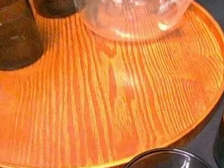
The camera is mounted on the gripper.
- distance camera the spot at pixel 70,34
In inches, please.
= 15.3
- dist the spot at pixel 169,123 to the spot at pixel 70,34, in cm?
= 19.0
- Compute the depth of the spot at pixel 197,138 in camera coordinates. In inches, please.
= 10.1
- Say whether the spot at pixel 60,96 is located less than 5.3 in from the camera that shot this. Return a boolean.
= false
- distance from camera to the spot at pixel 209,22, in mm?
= 364
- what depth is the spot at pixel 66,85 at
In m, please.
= 0.321
